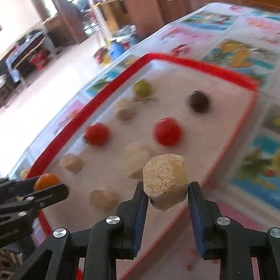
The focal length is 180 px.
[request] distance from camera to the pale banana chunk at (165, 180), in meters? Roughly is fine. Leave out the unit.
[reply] 0.11
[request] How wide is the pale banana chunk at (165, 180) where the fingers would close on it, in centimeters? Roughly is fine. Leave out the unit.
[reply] 3
